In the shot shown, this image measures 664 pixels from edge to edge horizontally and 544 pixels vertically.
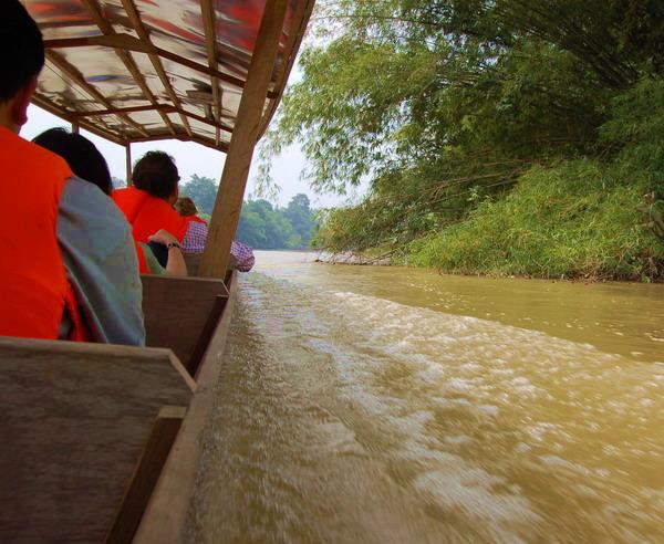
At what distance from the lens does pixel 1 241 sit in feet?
2.57

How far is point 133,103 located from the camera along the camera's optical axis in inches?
204

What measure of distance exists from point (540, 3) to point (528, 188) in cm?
257

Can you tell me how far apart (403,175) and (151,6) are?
292 inches

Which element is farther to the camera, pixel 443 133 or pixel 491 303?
pixel 443 133

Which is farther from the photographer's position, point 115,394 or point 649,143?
point 649,143

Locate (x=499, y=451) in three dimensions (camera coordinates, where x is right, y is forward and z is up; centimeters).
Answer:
(52, 167, -55)

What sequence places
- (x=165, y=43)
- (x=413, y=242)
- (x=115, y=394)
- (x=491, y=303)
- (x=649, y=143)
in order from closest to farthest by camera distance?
1. (x=115, y=394)
2. (x=165, y=43)
3. (x=491, y=303)
4. (x=649, y=143)
5. (x=413, y=242)

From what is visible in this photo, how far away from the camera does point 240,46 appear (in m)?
3.13

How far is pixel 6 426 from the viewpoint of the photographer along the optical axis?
1.92 feet

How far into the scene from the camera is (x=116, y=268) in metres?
0.97

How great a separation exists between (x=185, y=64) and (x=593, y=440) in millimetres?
3262

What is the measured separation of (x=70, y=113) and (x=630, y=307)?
5414 mm

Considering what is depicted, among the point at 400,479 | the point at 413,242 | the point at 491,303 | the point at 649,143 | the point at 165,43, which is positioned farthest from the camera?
the point at 413,242

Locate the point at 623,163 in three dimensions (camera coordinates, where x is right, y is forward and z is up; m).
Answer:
(3.65, 6.81, 1.36)

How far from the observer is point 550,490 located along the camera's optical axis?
4.74ft

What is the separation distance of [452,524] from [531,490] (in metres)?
0.29

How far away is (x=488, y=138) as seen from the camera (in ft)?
28.5

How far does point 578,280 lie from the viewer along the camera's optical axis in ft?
22.8

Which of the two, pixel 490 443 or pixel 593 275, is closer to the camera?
pixel 490 443

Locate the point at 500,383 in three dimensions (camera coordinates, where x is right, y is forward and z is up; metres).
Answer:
(0.74, 2.37, -0.48)

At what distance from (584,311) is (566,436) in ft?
9.47

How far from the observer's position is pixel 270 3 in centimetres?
235
